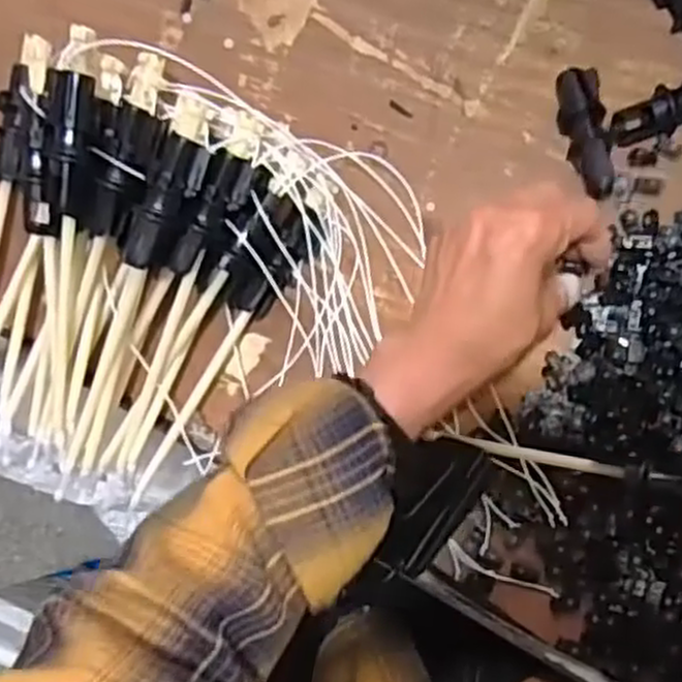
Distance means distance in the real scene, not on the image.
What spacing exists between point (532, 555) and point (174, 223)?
0.25 m

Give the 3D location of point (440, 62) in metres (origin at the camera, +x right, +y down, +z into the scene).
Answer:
(0.060, -0.152, 0.474)

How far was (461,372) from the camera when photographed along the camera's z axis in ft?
1.19

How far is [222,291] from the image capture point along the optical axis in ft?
1.50

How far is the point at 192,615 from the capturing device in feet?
1.00

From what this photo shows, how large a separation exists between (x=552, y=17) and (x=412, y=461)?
0.879ft

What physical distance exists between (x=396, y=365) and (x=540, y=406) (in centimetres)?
9.7

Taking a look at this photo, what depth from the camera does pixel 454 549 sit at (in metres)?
0.42

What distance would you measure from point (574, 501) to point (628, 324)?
9.7 cm

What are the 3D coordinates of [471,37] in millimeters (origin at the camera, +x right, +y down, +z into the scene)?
(77, -164, 470)

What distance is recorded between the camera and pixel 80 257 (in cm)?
45.2

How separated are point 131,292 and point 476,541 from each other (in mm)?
227

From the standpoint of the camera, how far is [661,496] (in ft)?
1.10

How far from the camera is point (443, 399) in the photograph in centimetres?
36.1

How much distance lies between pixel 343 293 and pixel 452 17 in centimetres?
16.7

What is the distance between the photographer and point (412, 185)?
1.524ft

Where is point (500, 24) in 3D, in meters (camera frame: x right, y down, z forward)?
(0.093, -0.171, 0.468)

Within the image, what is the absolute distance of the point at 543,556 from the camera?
407mm
